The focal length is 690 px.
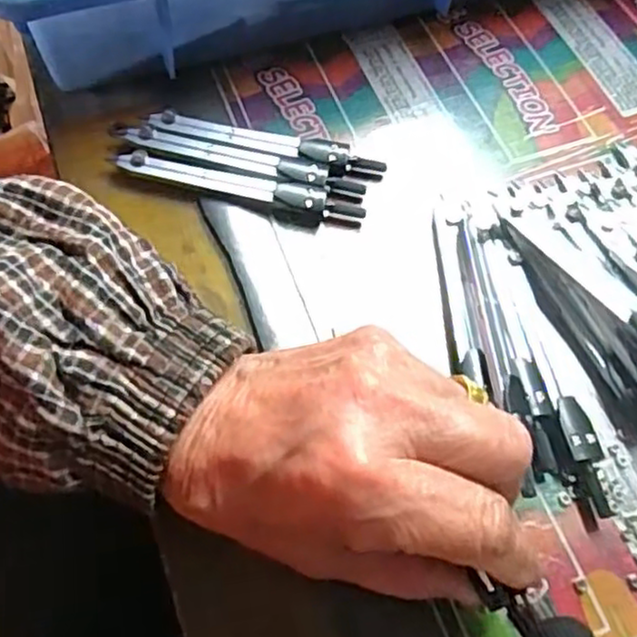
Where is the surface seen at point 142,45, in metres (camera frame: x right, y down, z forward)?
(-0.084, -0.129, 0.305)

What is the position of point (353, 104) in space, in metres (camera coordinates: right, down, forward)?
(0.017, -0.110, 0.339)

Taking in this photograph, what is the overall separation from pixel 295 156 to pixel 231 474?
0.159 metres

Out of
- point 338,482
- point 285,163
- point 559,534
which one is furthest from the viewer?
point 285,163

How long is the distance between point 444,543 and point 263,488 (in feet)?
0.162

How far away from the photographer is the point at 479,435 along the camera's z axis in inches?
8.02

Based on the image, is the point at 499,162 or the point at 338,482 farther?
the point at 499,162

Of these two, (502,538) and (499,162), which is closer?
(502,538)

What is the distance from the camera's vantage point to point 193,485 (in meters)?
0.217

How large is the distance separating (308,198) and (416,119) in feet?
0.254

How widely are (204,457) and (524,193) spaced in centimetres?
18.9

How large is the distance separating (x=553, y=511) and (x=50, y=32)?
0.887ft

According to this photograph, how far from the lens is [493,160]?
1.079 feet

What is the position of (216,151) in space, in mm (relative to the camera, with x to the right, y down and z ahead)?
(-48, -78, 309)

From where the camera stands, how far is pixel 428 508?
19.3 centimetres

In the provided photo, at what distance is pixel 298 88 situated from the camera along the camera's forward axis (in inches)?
13.29

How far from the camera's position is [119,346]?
0.731 feet

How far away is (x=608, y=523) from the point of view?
27.0cm

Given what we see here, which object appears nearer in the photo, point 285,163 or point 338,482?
point 338,482

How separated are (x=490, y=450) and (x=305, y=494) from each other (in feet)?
0.174

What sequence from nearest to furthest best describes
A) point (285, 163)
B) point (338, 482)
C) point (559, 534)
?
point (338, 482) < point (559, 534) < point (285, 163)

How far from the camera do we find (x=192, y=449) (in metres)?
0.217

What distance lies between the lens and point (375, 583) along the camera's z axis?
22.7 centimetres
